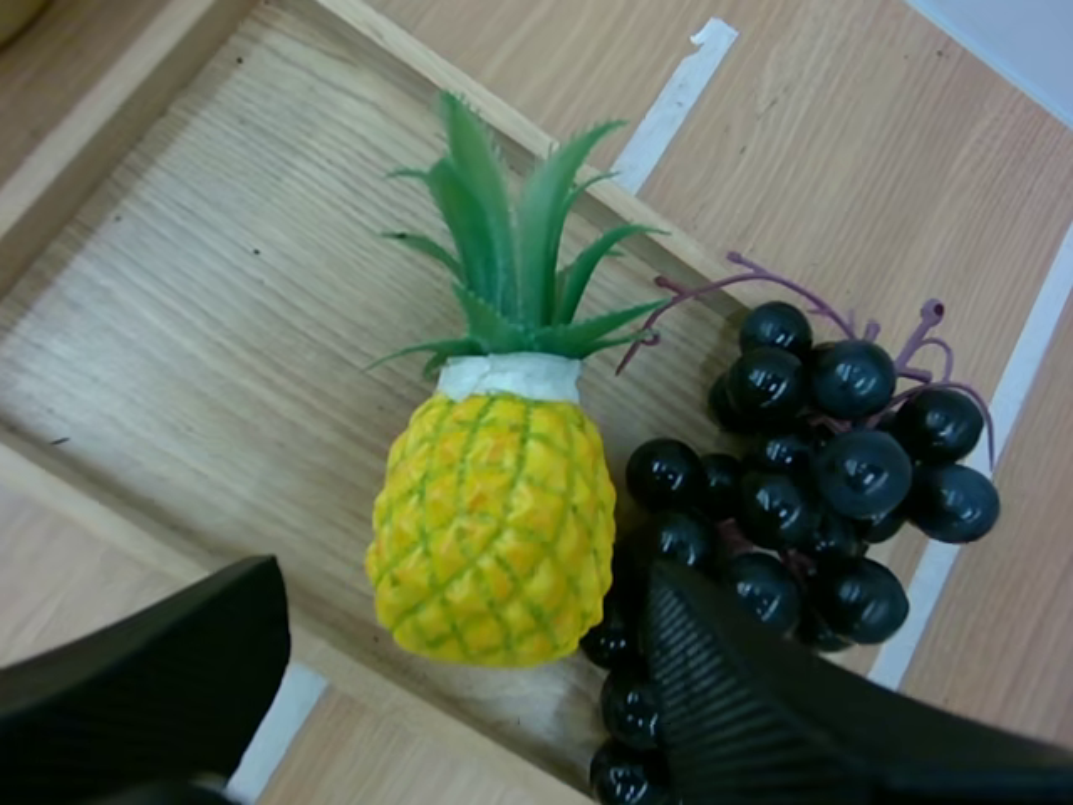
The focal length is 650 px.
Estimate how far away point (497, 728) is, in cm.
18.6
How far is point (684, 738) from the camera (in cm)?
9.3
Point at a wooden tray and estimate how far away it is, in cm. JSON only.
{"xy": [195, 322], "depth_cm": 18.3}
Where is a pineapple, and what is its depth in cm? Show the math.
Location: (493, 512)
Endpoints: (462, 661), (540, 162)
Apparent size = √((540 - 462)² + (661 - 162)²) = 505 px
Physical size ≈ 11.5 cm
Depth = focal length × physical size / apparent size = 650 × 11.5 / 505 = 14.8 cm
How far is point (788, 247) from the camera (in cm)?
23.0
